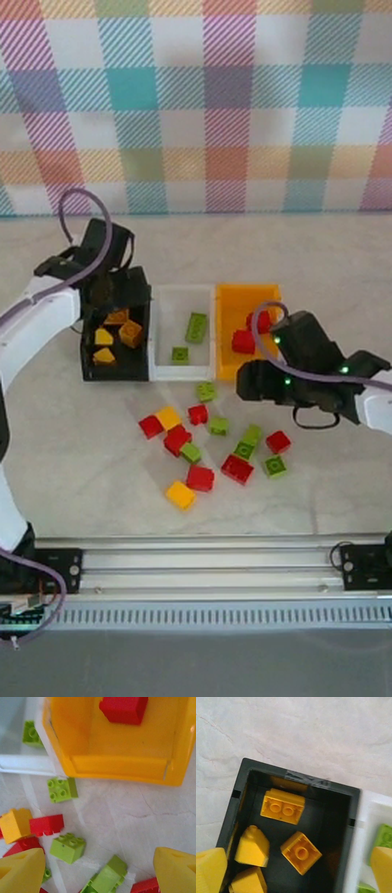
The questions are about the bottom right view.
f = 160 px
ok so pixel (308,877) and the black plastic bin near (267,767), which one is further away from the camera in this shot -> pixel (308,877)
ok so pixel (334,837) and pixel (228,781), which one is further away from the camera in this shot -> pixel (228,781)
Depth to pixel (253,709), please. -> about 239 mm
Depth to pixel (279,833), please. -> about 216 mm
